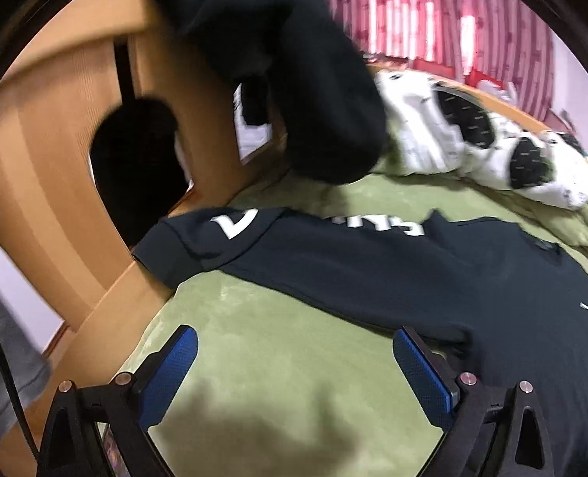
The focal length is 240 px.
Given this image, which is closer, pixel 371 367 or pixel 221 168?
pixel 371 367

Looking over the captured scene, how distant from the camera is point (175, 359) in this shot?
82 mm

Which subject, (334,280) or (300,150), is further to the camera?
(300,150)

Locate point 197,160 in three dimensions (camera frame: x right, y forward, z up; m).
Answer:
(-0.133, 0.304, 0.111)

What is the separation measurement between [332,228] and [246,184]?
0.188 m

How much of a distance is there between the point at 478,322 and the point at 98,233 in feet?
1.353

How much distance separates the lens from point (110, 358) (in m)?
0.192

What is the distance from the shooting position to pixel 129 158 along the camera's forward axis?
219mm

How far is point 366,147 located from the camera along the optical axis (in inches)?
9.92

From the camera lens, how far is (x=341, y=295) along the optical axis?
0.254 metres

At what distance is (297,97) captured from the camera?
0.229m

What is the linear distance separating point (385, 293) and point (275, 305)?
0.122 meters

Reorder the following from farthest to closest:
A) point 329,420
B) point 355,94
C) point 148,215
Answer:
point 148,215 → point 355,94 → point 329,420

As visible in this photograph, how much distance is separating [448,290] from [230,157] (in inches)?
14.36

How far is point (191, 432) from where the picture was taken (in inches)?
5.53

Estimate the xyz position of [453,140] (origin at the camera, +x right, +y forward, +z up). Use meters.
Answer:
(0.324, 0.388, 0.210)

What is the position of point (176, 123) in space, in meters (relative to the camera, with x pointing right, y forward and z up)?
(-0.148, 0.254, 0.150)

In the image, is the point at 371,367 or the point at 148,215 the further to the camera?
the point at 148,215

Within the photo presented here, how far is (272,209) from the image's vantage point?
0.334 meters

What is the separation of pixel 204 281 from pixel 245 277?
5.2 cm

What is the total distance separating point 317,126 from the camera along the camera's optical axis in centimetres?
24.3

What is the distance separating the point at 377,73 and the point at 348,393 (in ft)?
2.099

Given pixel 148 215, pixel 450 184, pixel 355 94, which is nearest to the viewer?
pixel 355 94
